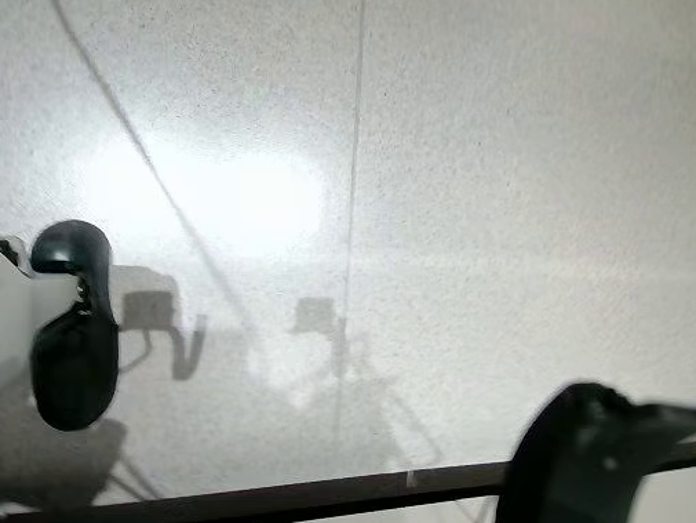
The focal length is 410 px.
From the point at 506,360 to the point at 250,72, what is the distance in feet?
0.60

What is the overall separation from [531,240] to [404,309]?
0.08 metres

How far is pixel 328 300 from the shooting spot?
0.19 meters

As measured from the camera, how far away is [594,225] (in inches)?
8.99

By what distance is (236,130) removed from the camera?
17.9 cm

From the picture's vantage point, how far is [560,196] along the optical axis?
0.22m

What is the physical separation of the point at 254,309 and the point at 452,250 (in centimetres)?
10.1

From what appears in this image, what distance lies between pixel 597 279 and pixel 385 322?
12.4 centimetres

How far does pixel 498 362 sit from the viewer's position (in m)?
0.21

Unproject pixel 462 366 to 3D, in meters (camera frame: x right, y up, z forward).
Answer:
(0.057, -0.053, 0.205)

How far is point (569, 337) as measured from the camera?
222 millimetres

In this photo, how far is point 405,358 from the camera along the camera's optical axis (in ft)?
0.65

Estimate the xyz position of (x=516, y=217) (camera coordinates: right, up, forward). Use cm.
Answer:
(8.6, 2.2, 21.5)

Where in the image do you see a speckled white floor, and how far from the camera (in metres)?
(484, 152), 0.211 metres

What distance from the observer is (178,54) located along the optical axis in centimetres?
17.3
